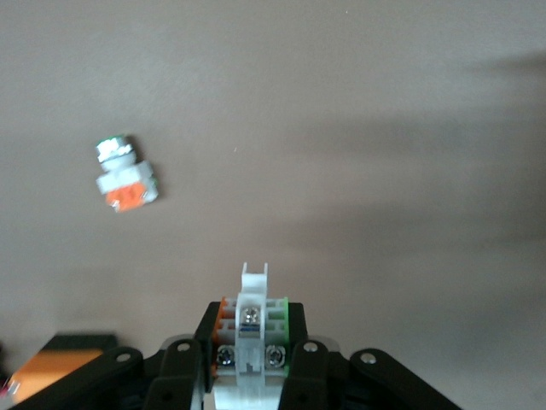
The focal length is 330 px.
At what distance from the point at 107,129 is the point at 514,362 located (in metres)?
0.495

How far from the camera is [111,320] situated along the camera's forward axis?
1.176ft

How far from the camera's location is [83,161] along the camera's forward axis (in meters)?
0.308

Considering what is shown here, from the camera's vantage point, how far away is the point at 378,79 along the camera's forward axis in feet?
0.939

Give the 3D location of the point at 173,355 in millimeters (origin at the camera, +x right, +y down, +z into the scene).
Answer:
(-35, 50, 112)

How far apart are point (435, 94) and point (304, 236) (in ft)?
0.572

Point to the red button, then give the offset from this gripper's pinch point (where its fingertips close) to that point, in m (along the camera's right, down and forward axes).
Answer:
(252, 328), offset (0.001, -0.016, -0.037)

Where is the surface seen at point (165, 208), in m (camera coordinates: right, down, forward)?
(-0.107, 0.000, 0.321)

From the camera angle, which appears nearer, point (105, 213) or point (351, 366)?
point (351, 366)

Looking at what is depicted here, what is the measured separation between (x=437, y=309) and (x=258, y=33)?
1.070 feet

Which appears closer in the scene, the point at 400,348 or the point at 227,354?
the point at 227,354

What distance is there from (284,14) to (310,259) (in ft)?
0.733

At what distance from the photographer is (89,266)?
34.0cm

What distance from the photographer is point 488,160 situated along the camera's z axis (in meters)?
0.306

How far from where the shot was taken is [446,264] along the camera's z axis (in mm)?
337

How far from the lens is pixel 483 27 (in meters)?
0.274

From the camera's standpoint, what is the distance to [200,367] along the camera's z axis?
0.362 feet
